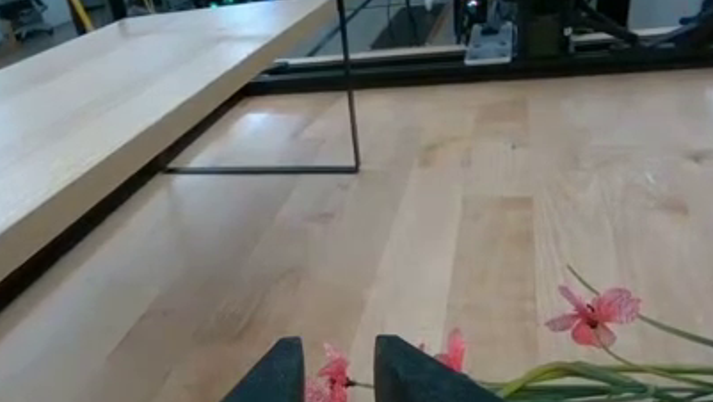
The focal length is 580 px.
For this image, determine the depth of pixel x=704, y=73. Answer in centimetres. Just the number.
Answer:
62.8
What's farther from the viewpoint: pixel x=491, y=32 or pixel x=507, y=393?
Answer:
pixel x=491, y=32
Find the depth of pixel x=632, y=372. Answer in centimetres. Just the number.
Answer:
27.3
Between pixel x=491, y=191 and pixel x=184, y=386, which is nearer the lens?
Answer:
pixel x=184, y=386
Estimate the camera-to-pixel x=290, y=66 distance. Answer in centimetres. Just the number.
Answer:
81.5
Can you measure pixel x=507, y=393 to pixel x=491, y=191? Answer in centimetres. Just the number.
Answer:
23.1
